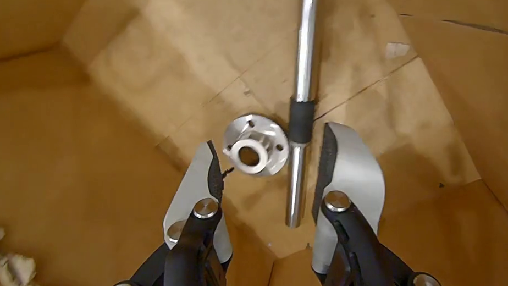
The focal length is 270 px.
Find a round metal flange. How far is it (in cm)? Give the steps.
Location: (257, 152)
Opposite edges: (223, 141), (288, 148)
Size in pixels = √((288 - 223)² + (148 - 141)²) = 65 px
Real size ≈ 5.6 cm
Distance = focal length × real size / size in pixels = 270 × 5.6 / 65 = 23.3 cm
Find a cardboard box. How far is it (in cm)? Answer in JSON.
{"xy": [95, 197], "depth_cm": 18.2}
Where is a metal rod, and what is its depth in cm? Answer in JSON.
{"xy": [306, 37], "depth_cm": 16.3}
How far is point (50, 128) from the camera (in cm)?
17.9
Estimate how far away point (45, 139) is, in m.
0.173
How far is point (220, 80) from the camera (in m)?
0.204
